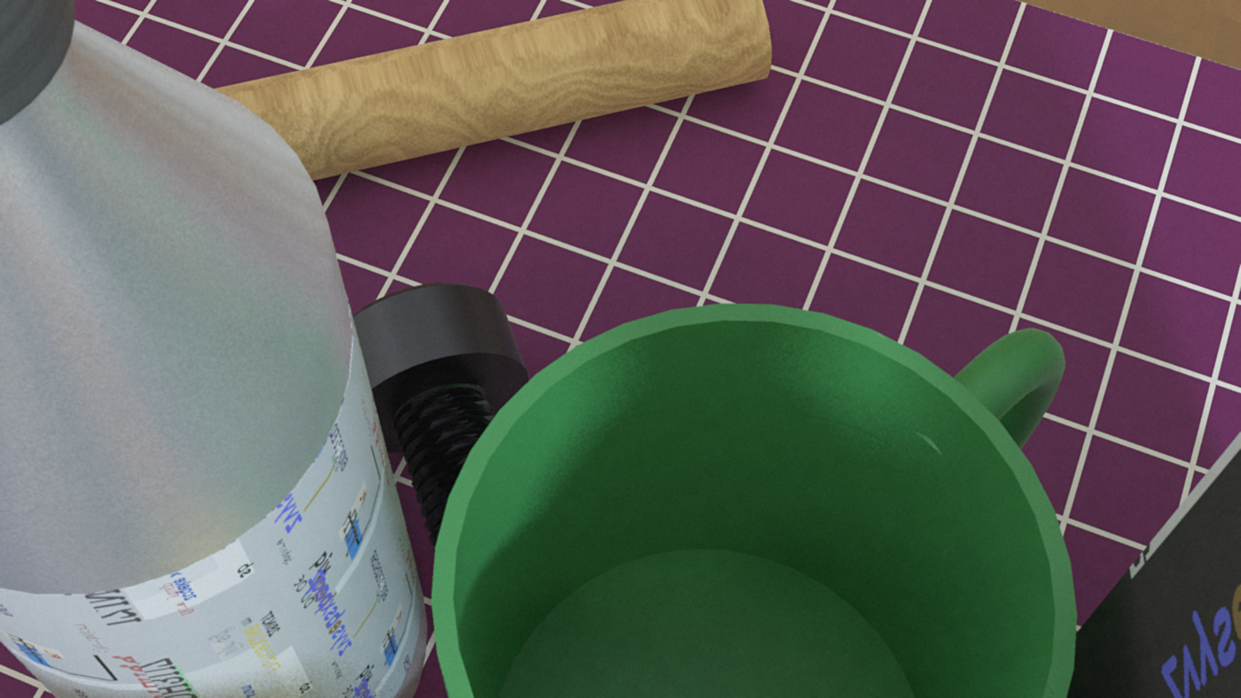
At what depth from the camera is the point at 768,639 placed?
1.053ft

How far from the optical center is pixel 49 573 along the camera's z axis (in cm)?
19.6

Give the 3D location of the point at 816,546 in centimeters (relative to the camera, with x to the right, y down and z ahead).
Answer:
(3.8, 3.8, 31.3)

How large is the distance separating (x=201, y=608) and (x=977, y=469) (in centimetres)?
11.5

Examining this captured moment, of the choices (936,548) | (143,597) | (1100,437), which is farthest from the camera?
(1100,437)

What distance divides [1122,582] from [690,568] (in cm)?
11.0

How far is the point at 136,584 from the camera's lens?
0.20 metres

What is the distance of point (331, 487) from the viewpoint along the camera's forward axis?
222 millimetres

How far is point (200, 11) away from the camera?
1.309 feet

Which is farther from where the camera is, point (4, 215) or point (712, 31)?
point (712, 31)

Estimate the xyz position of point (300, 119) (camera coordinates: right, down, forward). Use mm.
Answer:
(-70, -50, 355)

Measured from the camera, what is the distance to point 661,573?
0.33 meters

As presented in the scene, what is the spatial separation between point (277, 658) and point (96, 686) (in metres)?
0.03

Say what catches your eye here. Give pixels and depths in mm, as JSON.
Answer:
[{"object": "mug", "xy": [759, 521], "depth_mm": 314}]

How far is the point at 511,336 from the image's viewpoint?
0.33 meters

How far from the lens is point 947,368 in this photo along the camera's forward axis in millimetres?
355

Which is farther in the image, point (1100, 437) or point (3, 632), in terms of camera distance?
point (1100, 437)

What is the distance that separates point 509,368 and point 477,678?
0.238ft
